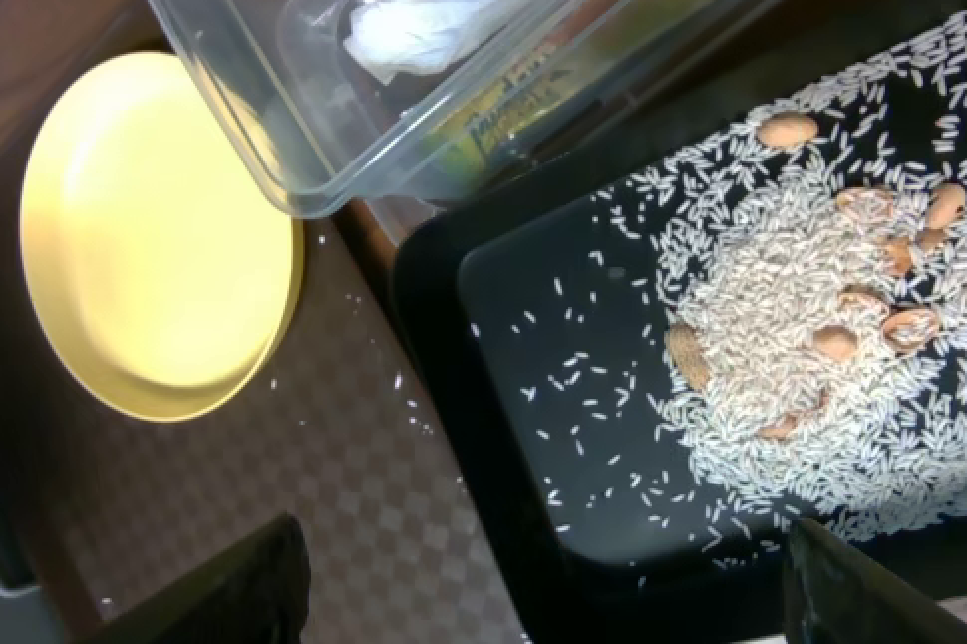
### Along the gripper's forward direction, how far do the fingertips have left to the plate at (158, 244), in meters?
around 0.262 meters

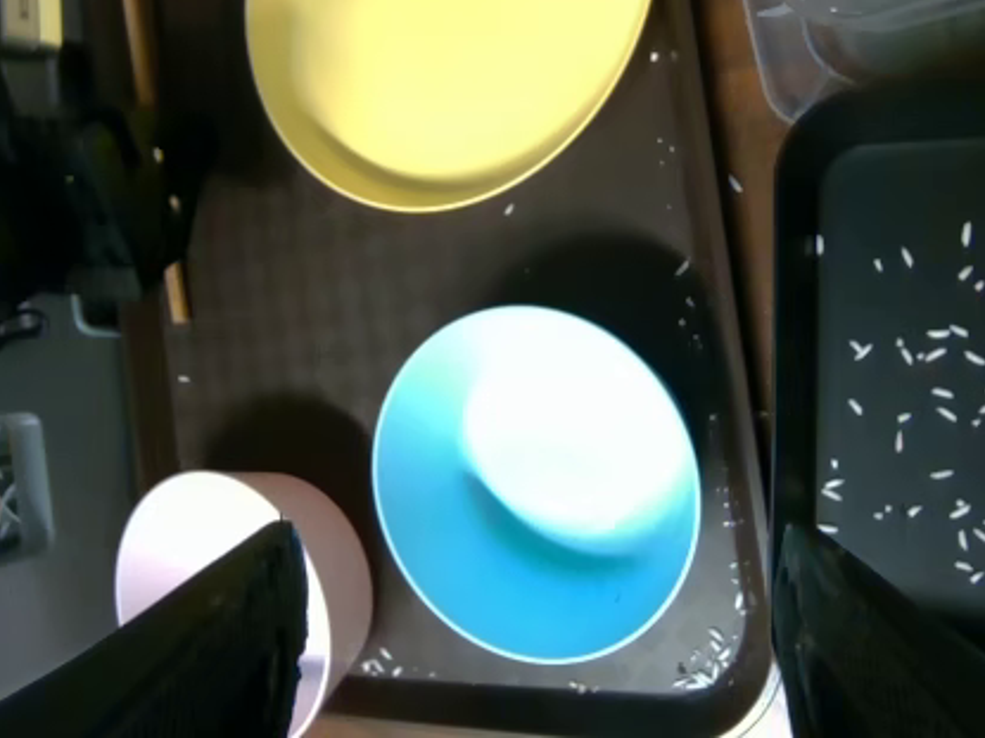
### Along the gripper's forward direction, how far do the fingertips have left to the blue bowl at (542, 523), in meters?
around 0.166 meters

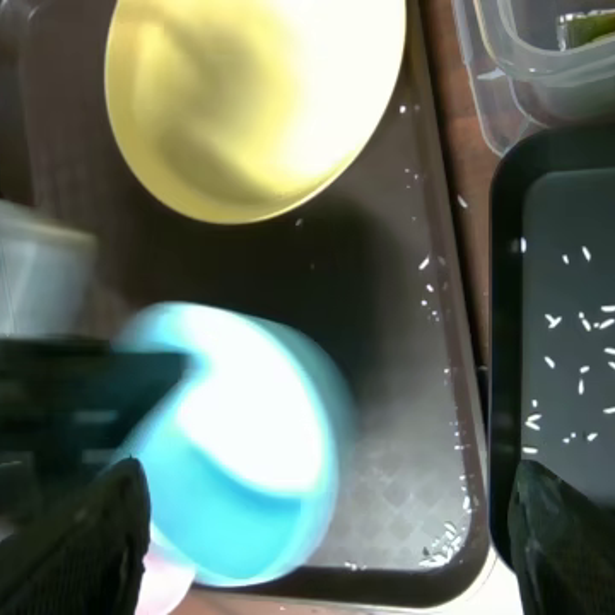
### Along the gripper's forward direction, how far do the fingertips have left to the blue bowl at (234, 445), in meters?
around 0.153 meters

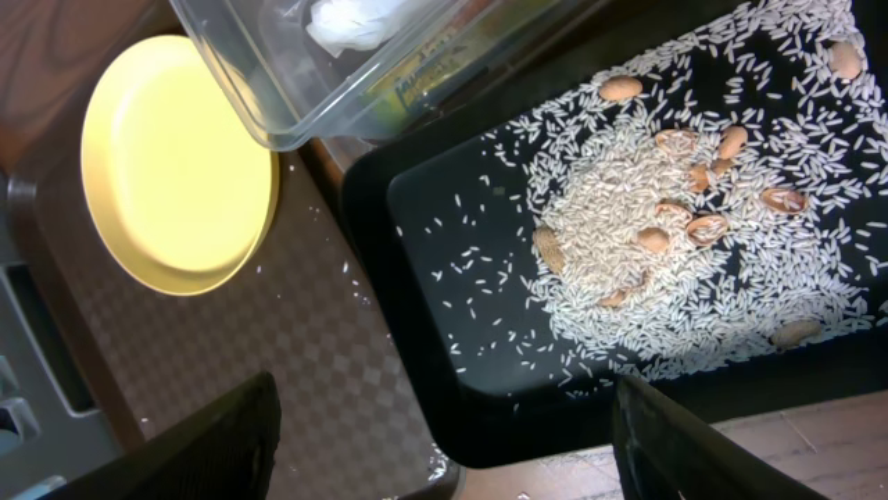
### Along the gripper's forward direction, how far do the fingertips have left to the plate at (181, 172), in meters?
around 0.262 meters

